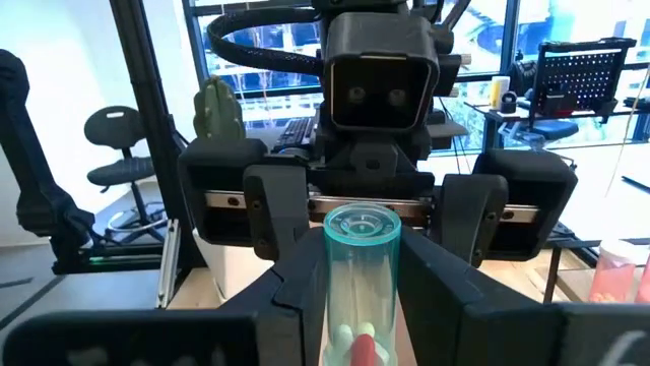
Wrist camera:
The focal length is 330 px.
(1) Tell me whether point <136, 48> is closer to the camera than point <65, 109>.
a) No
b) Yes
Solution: b
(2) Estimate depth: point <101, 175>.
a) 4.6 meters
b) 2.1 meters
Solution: b
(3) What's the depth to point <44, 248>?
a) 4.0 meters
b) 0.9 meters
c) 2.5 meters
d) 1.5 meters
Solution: c
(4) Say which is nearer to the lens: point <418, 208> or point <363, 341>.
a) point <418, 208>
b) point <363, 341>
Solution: b
